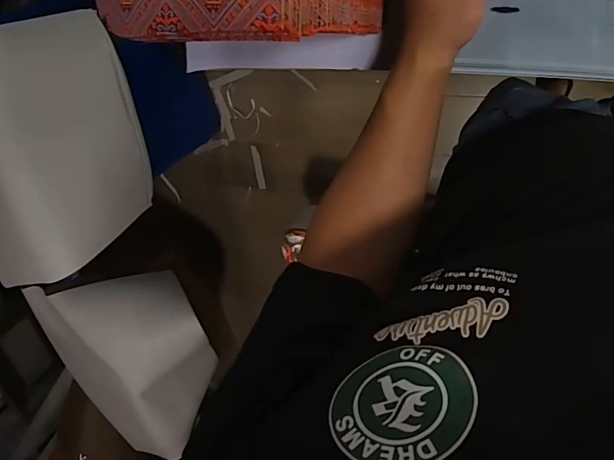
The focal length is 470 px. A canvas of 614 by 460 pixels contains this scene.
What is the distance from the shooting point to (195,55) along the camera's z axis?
0.569 meters

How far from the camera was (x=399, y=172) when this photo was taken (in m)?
0.386

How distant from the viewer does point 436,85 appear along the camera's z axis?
0.370 metres

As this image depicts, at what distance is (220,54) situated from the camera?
55.3 cm

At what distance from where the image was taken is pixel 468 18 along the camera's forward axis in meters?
0.336

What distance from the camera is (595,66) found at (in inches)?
14.15
